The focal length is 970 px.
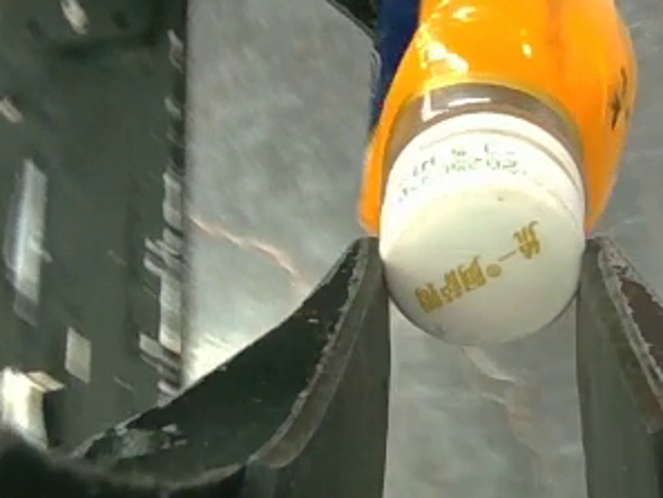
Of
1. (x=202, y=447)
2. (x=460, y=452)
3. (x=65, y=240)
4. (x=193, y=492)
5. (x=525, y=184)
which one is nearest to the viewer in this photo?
(x=193, y=492)

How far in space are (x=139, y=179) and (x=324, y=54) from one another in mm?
102

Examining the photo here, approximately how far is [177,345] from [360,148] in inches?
4.51

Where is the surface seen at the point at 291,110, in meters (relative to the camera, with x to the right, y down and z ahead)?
(-0.017, -0.065, 0.452)

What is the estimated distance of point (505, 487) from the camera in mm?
380

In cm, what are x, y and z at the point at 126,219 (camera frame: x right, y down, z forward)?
(-8.7, -1.4, 44.2)

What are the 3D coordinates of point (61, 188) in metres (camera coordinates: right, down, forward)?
(-0.116, -0.028, 0.450)

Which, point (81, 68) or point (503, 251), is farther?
point (81, 68)

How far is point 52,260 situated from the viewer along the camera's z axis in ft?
1.440

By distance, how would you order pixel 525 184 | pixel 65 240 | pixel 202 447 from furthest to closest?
pixel 65 240, pixel 525 184, pixel 202 447

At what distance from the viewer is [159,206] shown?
1.453ft

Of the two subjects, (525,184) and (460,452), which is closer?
(525,184)

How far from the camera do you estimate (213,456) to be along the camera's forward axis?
2.87 inches

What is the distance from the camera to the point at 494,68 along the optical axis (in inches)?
5.66

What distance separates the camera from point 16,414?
16.42 inches

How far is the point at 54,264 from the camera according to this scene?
43.8 cm

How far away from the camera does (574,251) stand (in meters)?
0.131

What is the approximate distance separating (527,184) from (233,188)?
1.057 ft

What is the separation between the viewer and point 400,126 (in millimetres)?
148

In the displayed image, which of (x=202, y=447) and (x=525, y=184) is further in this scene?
(x=525, y=184)

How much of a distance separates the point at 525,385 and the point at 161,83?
21.7 cm

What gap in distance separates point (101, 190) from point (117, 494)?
1.354 feet
